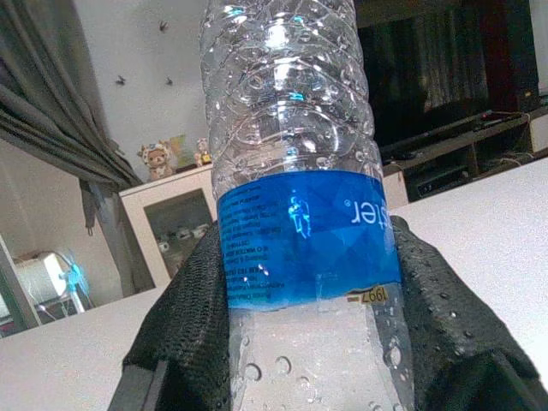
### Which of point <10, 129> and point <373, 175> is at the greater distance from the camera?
point <10, 129>

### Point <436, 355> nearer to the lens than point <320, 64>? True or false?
true

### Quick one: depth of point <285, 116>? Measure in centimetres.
7.9

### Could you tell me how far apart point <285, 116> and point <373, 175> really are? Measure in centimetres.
2.5

